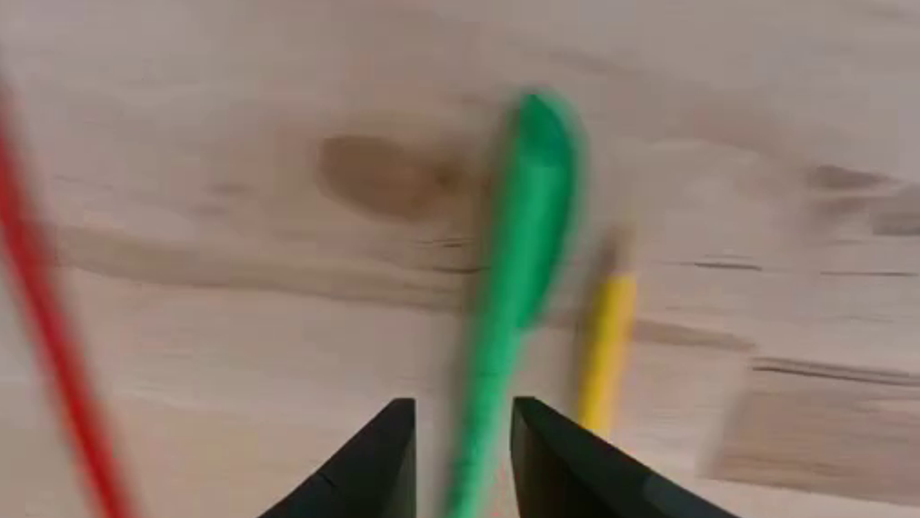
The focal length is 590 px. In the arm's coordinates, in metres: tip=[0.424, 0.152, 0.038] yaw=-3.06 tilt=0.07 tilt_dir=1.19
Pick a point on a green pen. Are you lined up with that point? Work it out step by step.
Green pen: pixel (513, 302)
Where the gripper would land: (462, 330)
Gap right in the picture ~ 0.011 m
Gap up in the picture ~ 0.010 m
Picture right, in the arm's axes = (cos(yaw), sin(yaw)) = (cos(-3.06), sin(-3.06)) = (-0.997, -0.082)
Picture up, in the arm's axes = (-sin(yaw), cos(yaw)) = (0.082, -0.997)
Move = gap right * picture right + gap up * picture up = 0.011 * (-0.997, -0.082) + 0.010 * (0.082, -0.997) = (-0.010, -0.011) m
Goal = tip + move = (0.424, 0.152) + (-0.010, -0.011) = (0.414, 0.141) m
Distance to move = sqrt((-0.010)**2 + (-0.011)**2) = 0.015 m
Lined up (within 0.02 m)? 0.015 < 0.02, so yes
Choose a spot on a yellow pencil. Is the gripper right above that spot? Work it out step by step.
Yellow pencil: pixel (602, 348)
Where the gripper would land: (462, 330)
Gap right in the picture ~ 0.034 m
Gap up in the picture ~ -0.004 m
Picture right, in the arm's axes = (cos(yaw), sin(yaw)) = (cos(-3.06), sin(-3.06)) = (-0.997, -0.082)
Picture up, in the arm's axes = (-sin(yaw), cos(yaw)) = (0.082, -0.997)
Move = gap right * picture right + gap up * picture up = 0.034 * (-0.997, -0.082) + (-0.004) * (0.082, -0.997) = (-0.034, 0.001) m
Goal = tip + move = (0.424, 0.152) + (-0.034, 0.001) = (0.390, 0.153) m
Distance to move = sqrt((-0.034)**2 + 0.001**2) = 0.034 m
Lined up (within 0.02 m)? 0.034 >= 0.02, so no
